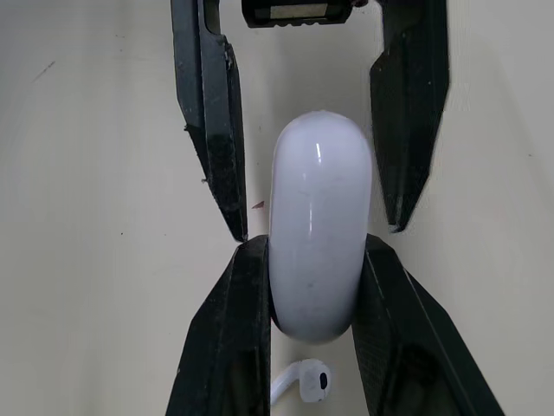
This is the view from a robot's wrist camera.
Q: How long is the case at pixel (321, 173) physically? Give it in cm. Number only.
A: 5
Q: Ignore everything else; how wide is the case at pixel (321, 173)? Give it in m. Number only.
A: 0.02
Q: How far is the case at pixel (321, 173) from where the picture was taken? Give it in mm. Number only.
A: 68
